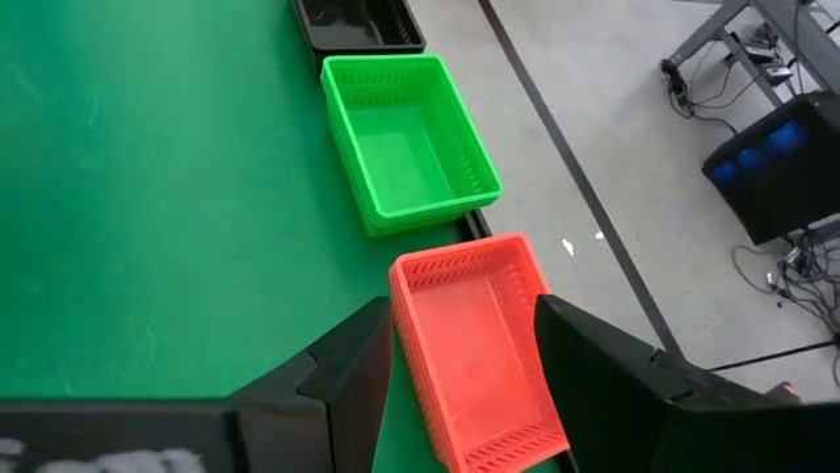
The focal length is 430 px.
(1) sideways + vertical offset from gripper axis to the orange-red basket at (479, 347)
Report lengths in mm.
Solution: 36 mm right and 147 mm down
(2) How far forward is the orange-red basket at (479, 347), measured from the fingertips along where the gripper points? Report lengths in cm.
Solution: 19.7 cm
